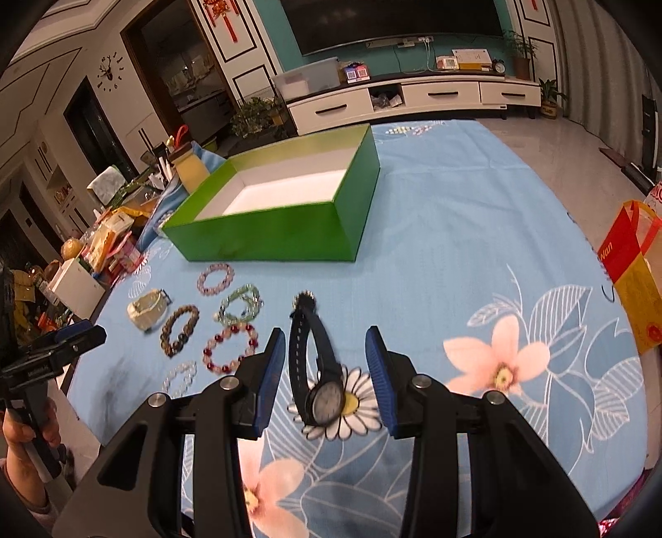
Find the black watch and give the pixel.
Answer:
[317, 364]

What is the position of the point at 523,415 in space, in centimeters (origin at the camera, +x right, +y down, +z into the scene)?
(13.2, 9.8, 11.1)

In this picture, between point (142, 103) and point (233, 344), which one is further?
point (142, 103)

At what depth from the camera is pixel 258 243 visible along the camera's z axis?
27.3 cm

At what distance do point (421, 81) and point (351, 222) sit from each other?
1784mm

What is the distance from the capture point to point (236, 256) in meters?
0.31

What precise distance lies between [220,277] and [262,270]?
6.5 centimetres

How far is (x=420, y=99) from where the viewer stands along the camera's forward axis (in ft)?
4.72

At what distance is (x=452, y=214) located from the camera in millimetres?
257

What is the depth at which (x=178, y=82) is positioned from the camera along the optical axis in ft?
9.07

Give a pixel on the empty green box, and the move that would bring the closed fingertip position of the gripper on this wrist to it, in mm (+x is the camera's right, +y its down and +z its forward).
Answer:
[290, 226], offset (-36, -77, 108)

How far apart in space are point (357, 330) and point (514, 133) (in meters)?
1.96

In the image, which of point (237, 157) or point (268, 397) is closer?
point (268, 397)

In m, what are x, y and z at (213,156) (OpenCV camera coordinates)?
(-0.301, -0.300, 0.581)

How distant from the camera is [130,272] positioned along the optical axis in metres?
0.43

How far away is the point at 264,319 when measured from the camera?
239mm

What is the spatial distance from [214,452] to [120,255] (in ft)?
1.74

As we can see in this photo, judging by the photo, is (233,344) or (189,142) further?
(189,142)

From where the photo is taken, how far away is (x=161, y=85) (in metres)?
1.75
